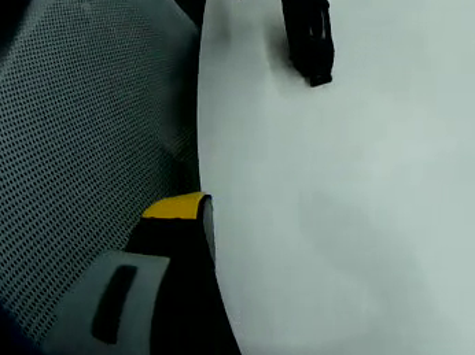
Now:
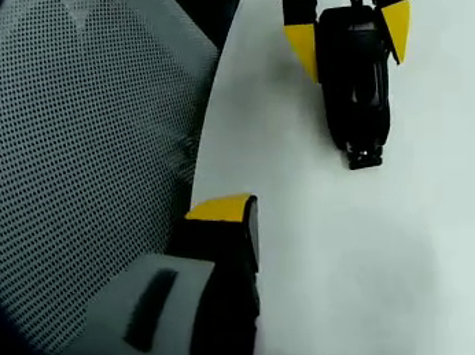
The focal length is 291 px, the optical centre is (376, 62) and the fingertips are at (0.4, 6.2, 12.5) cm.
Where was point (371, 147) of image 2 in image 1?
[322, 73]
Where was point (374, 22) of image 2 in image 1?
out of view
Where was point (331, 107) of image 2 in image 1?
[294, 47]
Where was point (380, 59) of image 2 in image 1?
[324, 8]
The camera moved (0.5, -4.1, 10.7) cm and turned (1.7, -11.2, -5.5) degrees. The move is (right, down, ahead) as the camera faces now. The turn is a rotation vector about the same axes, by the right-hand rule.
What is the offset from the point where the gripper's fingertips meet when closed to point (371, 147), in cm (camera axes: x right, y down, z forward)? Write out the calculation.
In image 1: (322, 73)
Lens distortion: small
Without the rotation = (322, 73) rotated by (-1.7, 11.2, 5.5) degrees = (378, 79)
Disparity in y = 79 − 147 = -68 px
Pixels from centre = 79 − 62 = 17 px
Depth = (focal length × move down − pixels from centre × move ahead) ÷ disparity = (291 × (-4.1) − 17 × 10.7) ÷ (-68) = (-1193.1 − 181.9) ÷ (-68) = -1375 ÷ (-68) = 20.2 cm
Right of the camera ≈ -0.3 cm
Down from the camera ≈ 6.1 cm
From the fingertips = (right, down, depth) − fingertips = (-0.3, 6.1, 20.2) − (0.4, 6.2, 12.5) = (-0.7, -0.1, 7.7) cm
Between the fingers? no
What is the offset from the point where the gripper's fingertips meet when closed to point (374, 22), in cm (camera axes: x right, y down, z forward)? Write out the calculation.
In image 1: out of view, so can't triangulate
Depth ≈ 18.8 cm
Right of the camera = (x − centre x) × depth ÷ focal length = (374 − 376) × 18.8 ÷ 291 = -0.1 cm
Down from the camera = (y − centre y) × depth ÷ focal length = (22 − 62) × 18.8 ÷ 291 = -2.6 cm
From the fingertips = (right, down, depth) − fingertips = (-0.1, -2.6, 18.8) − (0.4, 6.2, 12.5) = (-0.5, -8.8, 6.3) cm
Between the fingers? no
